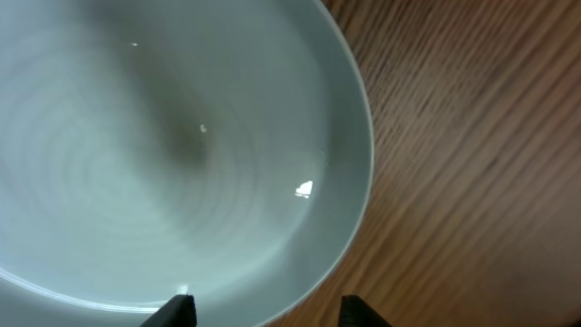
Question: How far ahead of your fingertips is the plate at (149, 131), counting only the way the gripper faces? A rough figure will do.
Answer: 6 cm

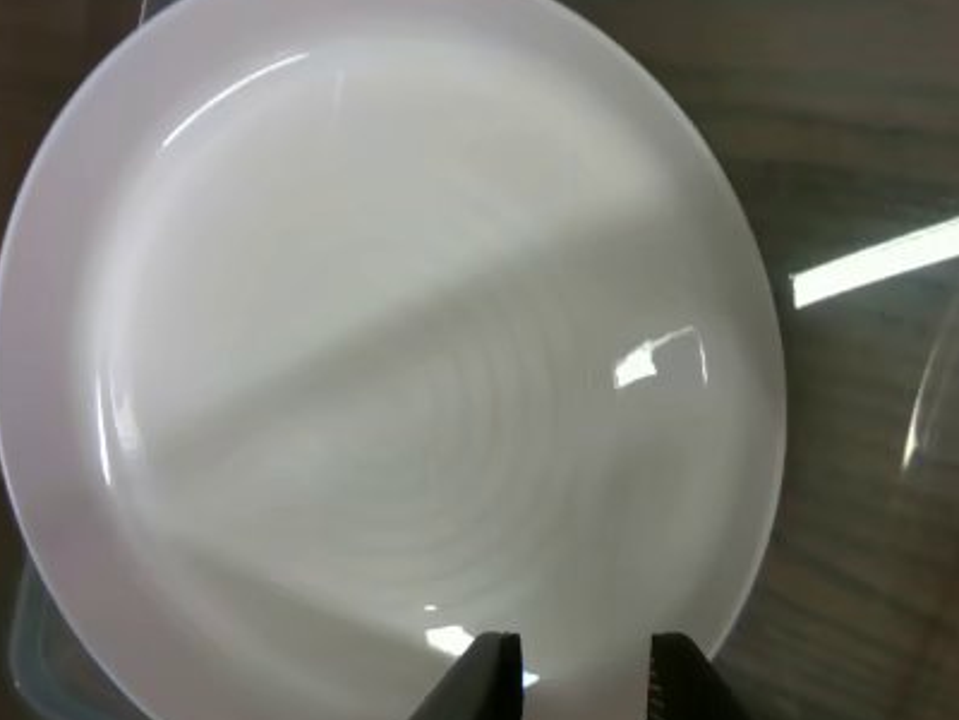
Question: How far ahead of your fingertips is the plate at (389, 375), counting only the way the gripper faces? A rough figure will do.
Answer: 10 cm

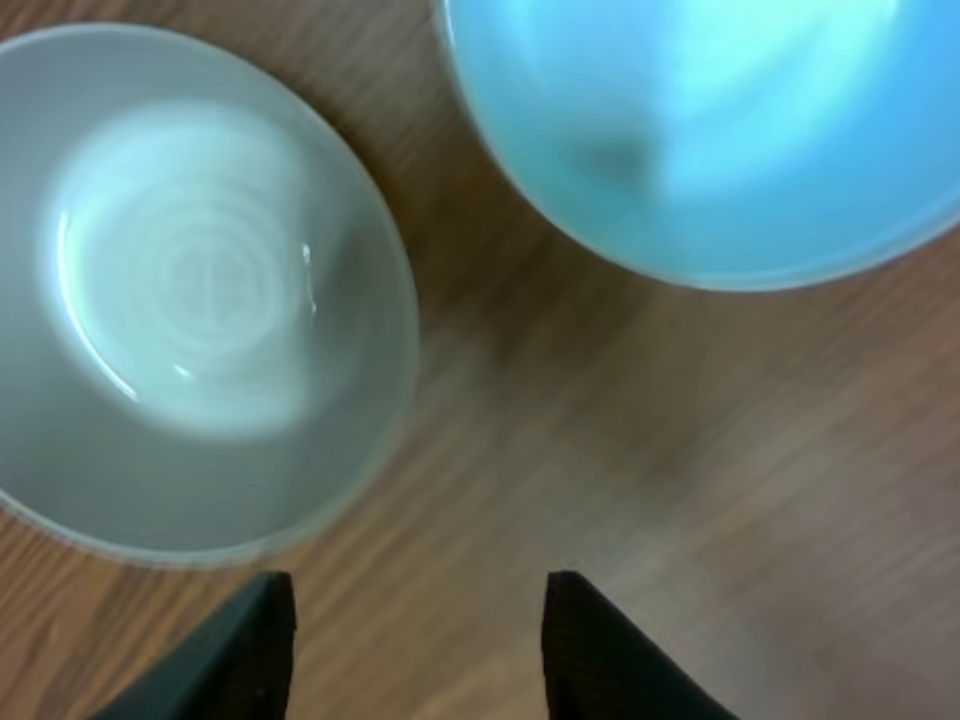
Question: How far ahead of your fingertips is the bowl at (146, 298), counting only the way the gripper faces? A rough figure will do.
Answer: 11 cm

